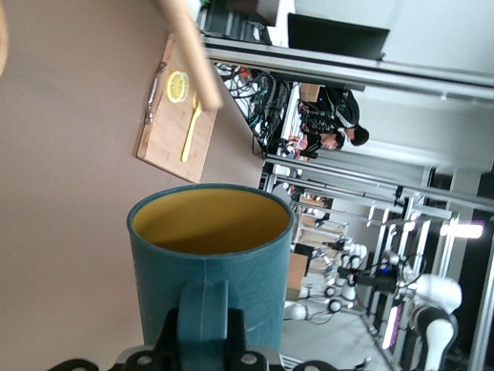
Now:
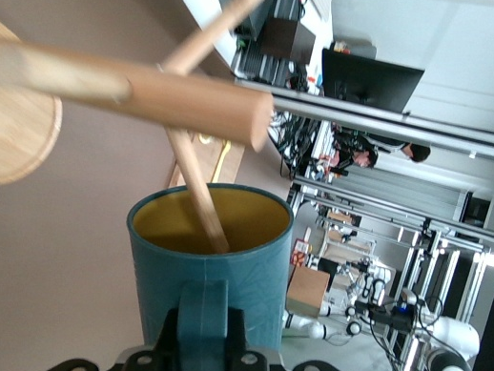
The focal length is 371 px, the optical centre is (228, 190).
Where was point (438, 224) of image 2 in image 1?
[409, 191]
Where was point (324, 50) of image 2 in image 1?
[290, 14]
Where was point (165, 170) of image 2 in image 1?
[134, 129]
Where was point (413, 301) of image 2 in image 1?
[395, 261]
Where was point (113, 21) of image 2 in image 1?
out of view
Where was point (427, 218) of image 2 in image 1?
[399, 186]
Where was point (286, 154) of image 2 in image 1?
[257, 130]
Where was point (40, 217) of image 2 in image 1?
out of view
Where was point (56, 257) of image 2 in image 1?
[16, 216]
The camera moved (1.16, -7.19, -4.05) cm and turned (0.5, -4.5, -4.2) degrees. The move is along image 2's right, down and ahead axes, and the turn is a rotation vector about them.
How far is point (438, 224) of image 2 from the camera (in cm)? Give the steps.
Match in image 1: (409, 191)
Lens distortion: small
Without the rotation = (409, 191) rotated by (-0.5, 4.5, 4.2) degrees = (446, 209)
Shift in y = 209 − 224 = -15 px
Pixels from centre = 209 − 190 = 19 px
Depth = (focal length × move down − pixels from centre × move ahead) / shift = (371 × (-7.19) − 19 × (-4.05)) / (-15) = (-2667.49 − (-76.95)) / (-15) = -2590.54 / (-15) = 172.7 cm
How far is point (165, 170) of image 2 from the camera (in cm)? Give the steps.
Match in image 1: (134, 129)
Lens distortion: small
Without the rotation = (134, 129) rotated by (-0.5, 4.5, 4.2) degrees = (169, 128)
Shift in y = 128 − 170 = -42 px
Pixels from centre = 128 − 190 = -62 px
Depth = (focal length × move down − pixels from centre × move ahead) / shift = (371 × (-7.19) − (-62) × (-4.05)) / (-42) = (-2667.49 − 251.1) / (-42) = -2918.59 / (-42) = 69.5 cm
